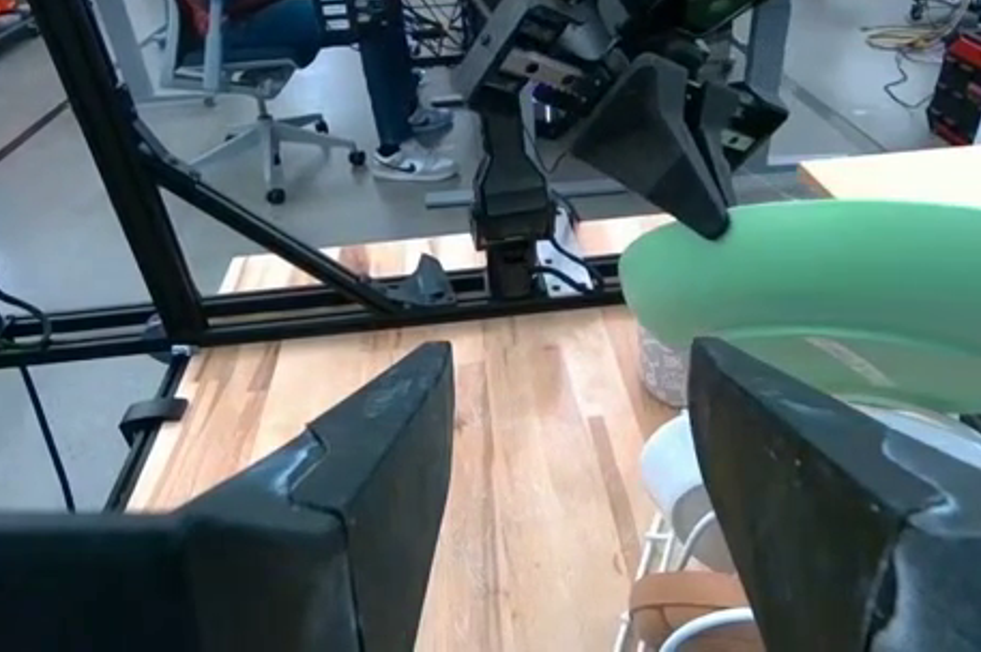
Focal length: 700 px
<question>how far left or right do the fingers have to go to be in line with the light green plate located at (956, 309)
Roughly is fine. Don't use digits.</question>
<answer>right by fifteen centimetres</answer>
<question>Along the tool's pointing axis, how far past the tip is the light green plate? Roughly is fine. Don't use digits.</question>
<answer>thirteen centimetres</answer>
